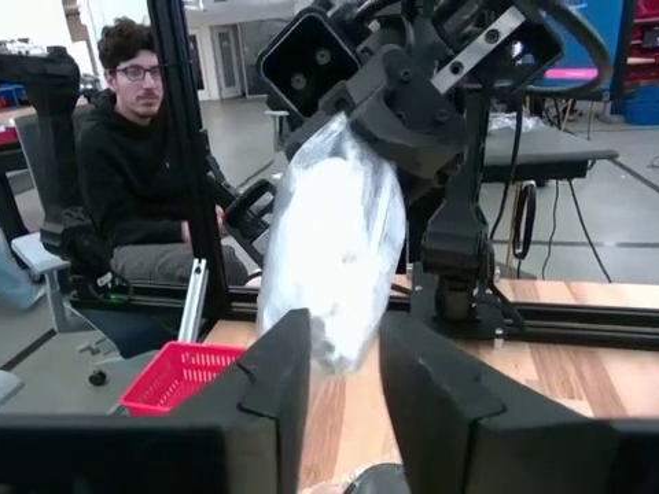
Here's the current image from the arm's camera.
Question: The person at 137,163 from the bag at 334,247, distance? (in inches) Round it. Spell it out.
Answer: fifty-five inches

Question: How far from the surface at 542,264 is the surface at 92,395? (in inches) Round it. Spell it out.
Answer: ninety-three inches

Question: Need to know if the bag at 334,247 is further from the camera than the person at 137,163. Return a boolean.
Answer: false

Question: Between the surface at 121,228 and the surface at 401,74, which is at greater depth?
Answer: the surface at 121,228

